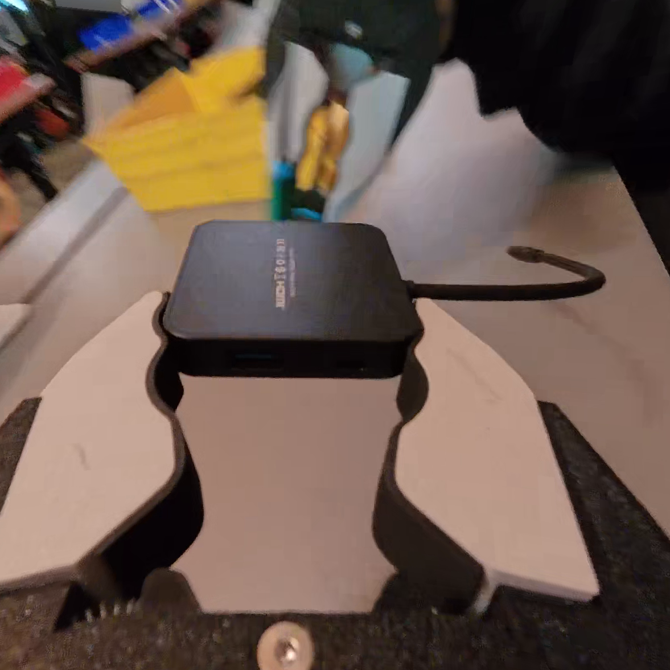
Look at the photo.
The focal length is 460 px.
### Camera-to-point at (1, 565) range? Answer in m. Reply in plain English.
0.056m, roughly.

### Estimate how far the point at (271, 406) lies from the point at (586, 20) in the physical scene. Answer in m. Reply in plain English.
My estimate is 0.316m.

### the depth at the point at (586, 20)? Answer in m. Reply in plain English.
Maybe 0.311m.

### What distance is there between the point at (155, 329) and the point at (1, 565)? Answer in m. Reply in plain English.
I get 0.058m.

